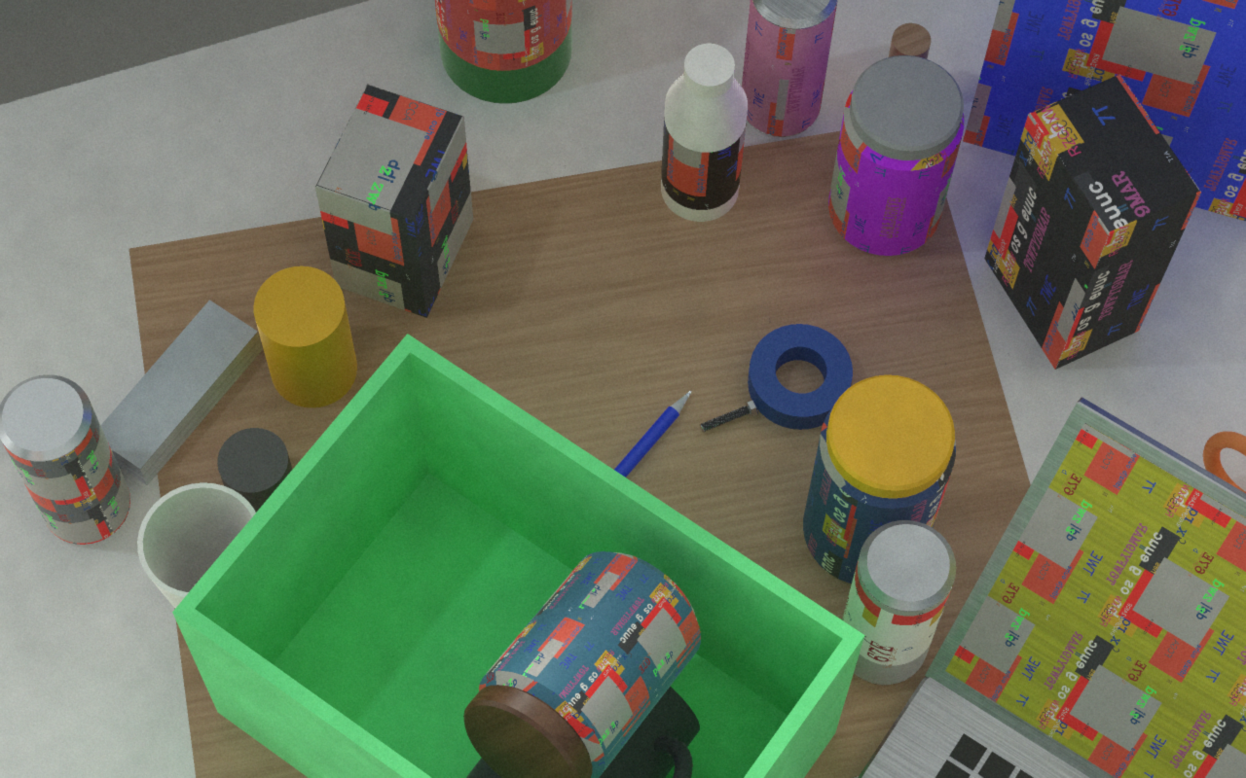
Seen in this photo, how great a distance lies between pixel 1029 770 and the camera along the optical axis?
1399mm

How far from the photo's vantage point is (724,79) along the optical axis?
144.0 centimetres

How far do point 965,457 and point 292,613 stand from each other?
420 millimetres

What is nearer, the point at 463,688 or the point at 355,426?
the point at 355,426

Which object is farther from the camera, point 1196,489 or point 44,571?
point 44,571

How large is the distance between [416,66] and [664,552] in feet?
1.455

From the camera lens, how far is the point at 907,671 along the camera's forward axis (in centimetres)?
141.4

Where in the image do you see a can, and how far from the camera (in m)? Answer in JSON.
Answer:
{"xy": [787, 63], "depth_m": 1.509}

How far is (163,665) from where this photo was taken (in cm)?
143.3

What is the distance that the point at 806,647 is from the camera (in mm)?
1309

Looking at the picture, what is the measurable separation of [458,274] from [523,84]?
137 mm

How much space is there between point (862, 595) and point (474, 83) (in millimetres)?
463

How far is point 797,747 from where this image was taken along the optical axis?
128.9 centimetres

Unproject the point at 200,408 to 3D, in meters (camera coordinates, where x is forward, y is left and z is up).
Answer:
(1.487, 0.258, -0.012)

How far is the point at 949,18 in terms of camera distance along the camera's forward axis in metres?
1.634

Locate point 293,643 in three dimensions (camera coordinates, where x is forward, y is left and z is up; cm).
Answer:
(143.6, 19.4, -15.0)

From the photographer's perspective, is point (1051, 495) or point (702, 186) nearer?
point (1051, 495)

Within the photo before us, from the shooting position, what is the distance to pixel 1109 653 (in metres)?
1.360
